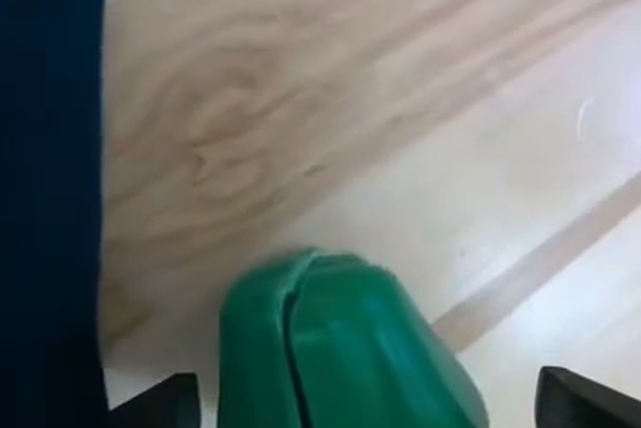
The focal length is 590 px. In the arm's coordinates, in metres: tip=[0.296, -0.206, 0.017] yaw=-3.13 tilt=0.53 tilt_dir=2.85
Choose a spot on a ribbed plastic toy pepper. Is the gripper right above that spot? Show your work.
Ribbed plastic toy pepper: at (346, 421)
Spot straight below the gripper: (366, 397)
Error right in the image ≈ -0.014 m
Error up in the image ≈ 0.011 m (measured parallel to the ground, though from here the point appears below the landing spot)
Image right, in the arm's axes = (cos(yaw), sin(yaw)) = (cos(-3.13), sin(-3.13)) = (-1.000, -0.012)
Image up, in the arm's axes = (-sin(yaw), cos(yaw)) = (0.012, -1.000)
Move = error right × image right + error up × image up = -0.014 × (-1.000, -0.012) + 0.011 × (0.012, -1.000) = (0.014, -0.011) m
Goal = tip + move = (0.296, -0.206) + (0.014, -0.011) = (0.310, -0.217) m
Distance to move = √(0.014² + (-0.011)²) = 0.018 m
Lined up (within 0.02 m)? 0.018 < 0.02, so yes
